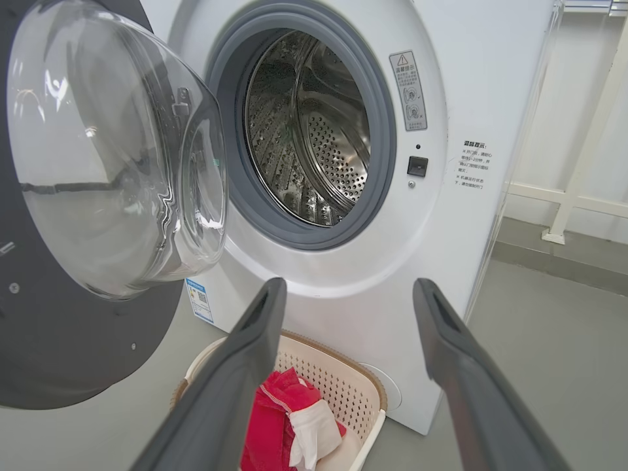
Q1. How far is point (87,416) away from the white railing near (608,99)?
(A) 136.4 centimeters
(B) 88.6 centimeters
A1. A

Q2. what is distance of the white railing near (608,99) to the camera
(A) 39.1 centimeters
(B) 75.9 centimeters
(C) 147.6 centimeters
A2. B

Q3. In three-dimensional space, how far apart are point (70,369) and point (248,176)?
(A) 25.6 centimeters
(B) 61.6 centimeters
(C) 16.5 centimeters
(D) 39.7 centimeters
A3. D

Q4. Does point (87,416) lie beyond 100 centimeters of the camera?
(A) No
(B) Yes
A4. A

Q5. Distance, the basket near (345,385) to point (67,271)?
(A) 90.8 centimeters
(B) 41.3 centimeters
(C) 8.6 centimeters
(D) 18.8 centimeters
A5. B

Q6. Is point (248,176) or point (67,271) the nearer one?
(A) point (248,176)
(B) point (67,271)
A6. B

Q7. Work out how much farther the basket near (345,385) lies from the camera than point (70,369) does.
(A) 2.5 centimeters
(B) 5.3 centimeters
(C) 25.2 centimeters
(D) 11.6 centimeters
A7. C

